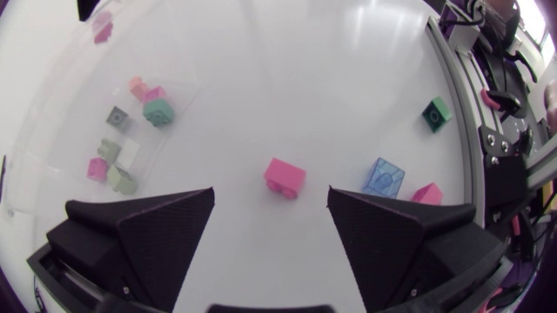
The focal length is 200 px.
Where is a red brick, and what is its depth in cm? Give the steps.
Position in the image: (285, 177)
Edge pixels: (265, 171), (301, 187)
Span in the image = sqrt((301 - 265)^2 + (187 - 171)^2) = 39 px
Real span: about 3.3 cm
Distance from the camera = focal length * real span / span in the image = 200 * 3.3 / 39 = 16.9 cm
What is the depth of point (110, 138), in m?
0.256
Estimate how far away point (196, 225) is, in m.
0.083
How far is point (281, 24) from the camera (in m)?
0.309
